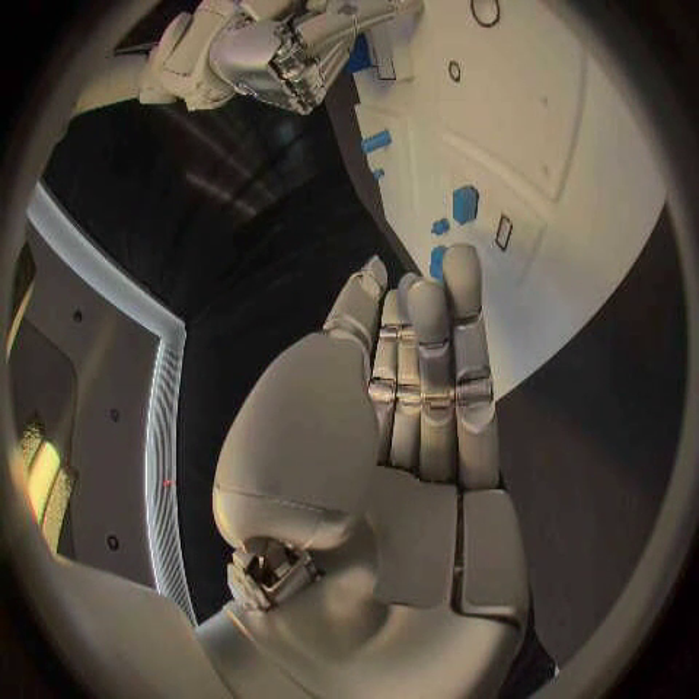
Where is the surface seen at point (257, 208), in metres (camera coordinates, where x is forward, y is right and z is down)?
(1.014, -0.585, -0.701)

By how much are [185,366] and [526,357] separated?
2.064m

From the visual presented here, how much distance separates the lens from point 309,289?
952 millimetres

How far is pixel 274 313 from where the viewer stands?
101.0 centimetres

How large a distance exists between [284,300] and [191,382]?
3.530 ft

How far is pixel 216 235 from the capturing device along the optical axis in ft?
3.475

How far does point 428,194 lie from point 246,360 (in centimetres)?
110.1

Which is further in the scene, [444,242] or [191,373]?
[191,373]

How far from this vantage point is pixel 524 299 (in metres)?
0.117

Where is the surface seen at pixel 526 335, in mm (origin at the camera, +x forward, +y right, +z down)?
(129, 152, -10)

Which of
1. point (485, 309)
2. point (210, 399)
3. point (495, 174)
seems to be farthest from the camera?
point (210, 399)

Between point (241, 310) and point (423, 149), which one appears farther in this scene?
point (241, 310)

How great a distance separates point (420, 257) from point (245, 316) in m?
1.112

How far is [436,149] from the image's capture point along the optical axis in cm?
13.6

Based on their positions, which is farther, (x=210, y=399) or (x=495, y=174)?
(x=210, y=399)

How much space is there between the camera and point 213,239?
3.521ft

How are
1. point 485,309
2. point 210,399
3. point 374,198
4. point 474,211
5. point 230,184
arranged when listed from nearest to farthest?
point 474,211 < point 485,309 < point 374,198 < point 230,184 < point 210,399

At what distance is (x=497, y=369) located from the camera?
0.197 m

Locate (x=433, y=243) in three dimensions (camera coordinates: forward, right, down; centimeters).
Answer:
(24.9, 11.6, -12.1)

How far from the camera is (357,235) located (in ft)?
3.021

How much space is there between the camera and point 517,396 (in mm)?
169

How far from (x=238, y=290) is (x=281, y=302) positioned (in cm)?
47.9

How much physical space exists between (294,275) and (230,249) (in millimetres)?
600
